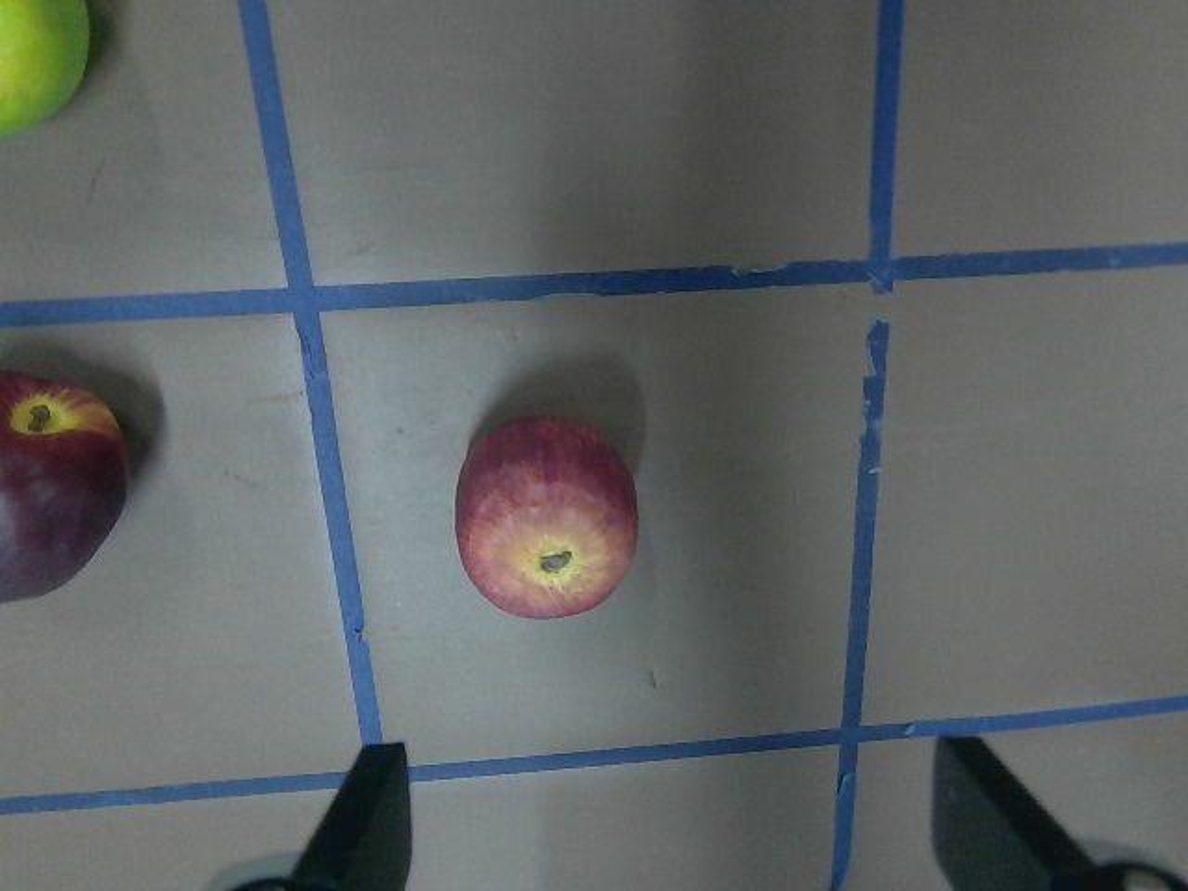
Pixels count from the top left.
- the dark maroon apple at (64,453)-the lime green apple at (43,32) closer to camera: lime green apple
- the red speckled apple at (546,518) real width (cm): 7.0
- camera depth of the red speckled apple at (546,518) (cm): 31.8
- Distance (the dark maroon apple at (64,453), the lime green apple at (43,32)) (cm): 14.1
